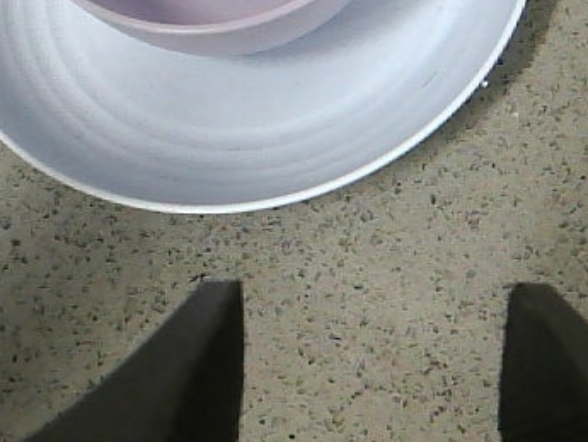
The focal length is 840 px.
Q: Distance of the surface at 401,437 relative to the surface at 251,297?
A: about 6.5 cm
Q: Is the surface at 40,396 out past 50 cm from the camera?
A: no
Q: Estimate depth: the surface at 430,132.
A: about 26.8 cm
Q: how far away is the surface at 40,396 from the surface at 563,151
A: about 18.8 cm
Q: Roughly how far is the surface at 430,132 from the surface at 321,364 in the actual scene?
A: about 8.1 cm
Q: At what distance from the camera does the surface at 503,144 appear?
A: about 28.6 cm
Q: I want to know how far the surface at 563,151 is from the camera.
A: about 28.2 cm
